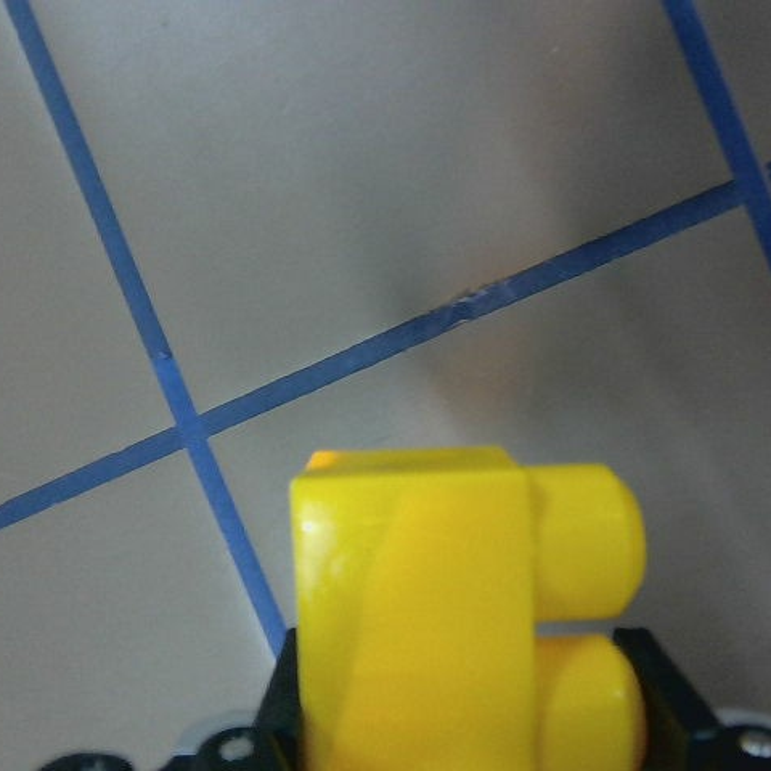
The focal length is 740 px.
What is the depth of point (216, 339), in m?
0.31
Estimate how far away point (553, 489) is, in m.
0.12
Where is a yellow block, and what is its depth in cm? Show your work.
Location: (415, 611)
Edges: (297, 609), (624, 609)
Size in pixels = 624 - 297 = 327 px
Real size ~ 5.5 cm
Depth = focal length * real size / size in pixels = 740 * 5.5 / 327 = 12.4 cm
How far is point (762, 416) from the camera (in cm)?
28.4
